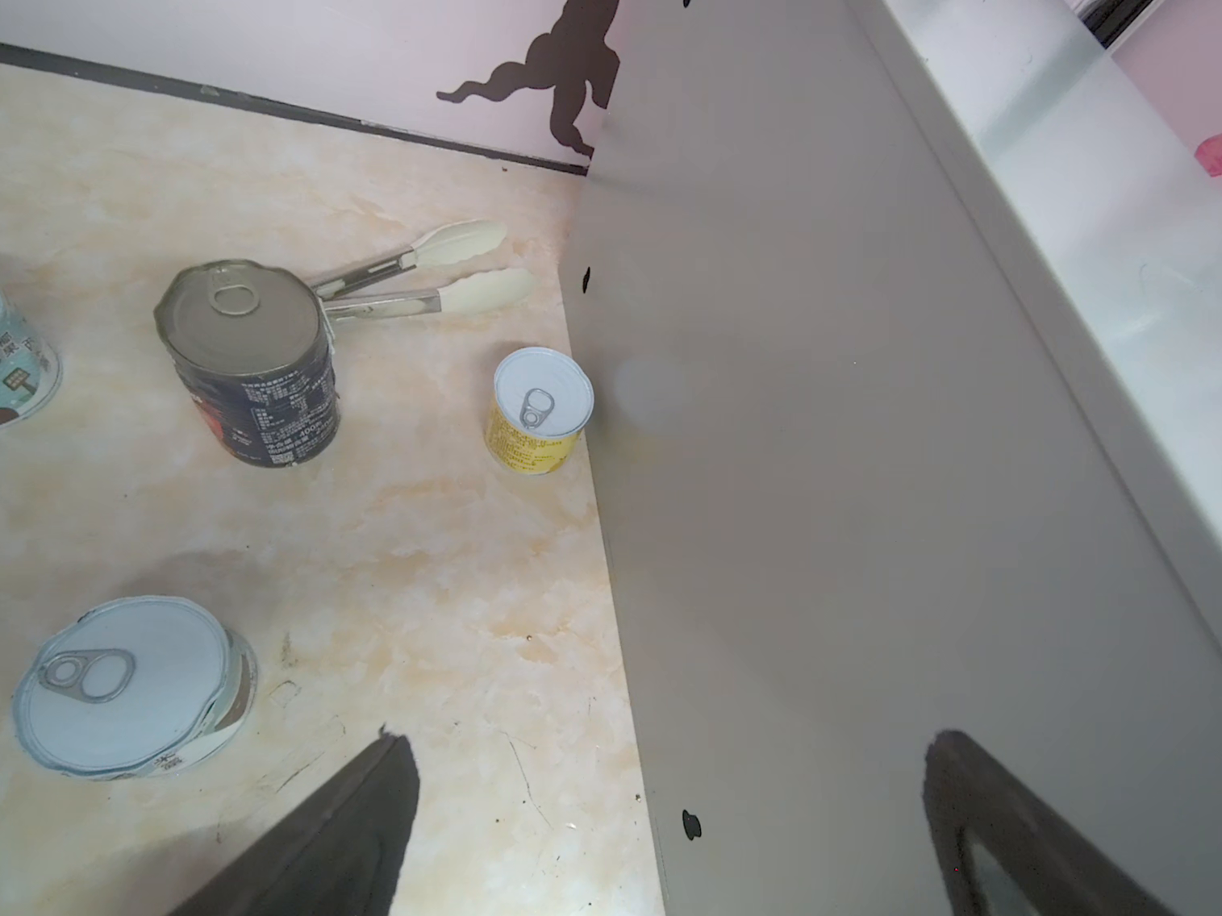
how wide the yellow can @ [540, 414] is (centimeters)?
6.8 centimeters
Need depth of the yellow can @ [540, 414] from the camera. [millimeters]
396 millimeters
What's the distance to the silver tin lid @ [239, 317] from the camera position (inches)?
11.6 inches
